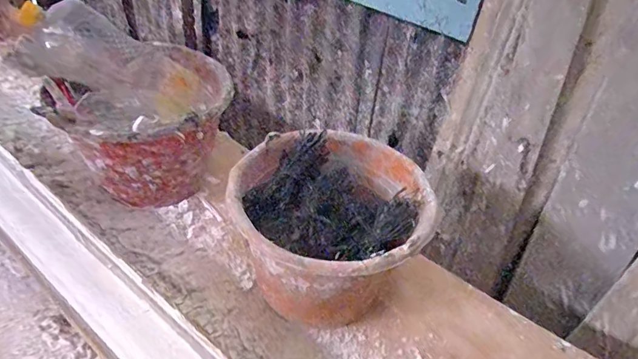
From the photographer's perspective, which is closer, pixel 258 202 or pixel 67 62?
pixel 258 202

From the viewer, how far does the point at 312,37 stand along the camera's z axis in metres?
1.266

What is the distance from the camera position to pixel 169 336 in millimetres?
551

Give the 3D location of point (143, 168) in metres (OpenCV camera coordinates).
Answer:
(-0.272, -0.016, 0.708)

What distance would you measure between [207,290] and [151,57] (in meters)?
0.386

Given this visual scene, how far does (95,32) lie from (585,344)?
959 mm

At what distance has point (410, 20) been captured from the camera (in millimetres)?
1030

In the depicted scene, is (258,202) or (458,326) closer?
(258,202)

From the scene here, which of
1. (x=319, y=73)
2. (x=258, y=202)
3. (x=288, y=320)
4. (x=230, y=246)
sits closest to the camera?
(x=258, y=202)

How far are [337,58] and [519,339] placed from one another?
0.845 meters

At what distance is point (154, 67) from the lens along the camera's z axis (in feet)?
2.438

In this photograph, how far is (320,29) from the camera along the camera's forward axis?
4.046 feet

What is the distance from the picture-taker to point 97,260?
2.052 ft

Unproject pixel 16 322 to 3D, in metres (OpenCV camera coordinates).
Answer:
(-0.416, 0.196, 0.628)

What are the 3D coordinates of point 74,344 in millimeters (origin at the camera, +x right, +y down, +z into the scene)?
(-325, 220, 608)

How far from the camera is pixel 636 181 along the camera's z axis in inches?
27.52

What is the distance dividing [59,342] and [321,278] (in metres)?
0.373

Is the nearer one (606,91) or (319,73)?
(606,91)

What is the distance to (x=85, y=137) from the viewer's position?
0.634 m

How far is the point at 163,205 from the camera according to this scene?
2.656 feet

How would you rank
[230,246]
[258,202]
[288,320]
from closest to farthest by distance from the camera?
[258,202]
[288,320]
[230,246]

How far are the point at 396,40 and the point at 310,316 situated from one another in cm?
74.7

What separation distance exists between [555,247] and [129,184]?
0.743m
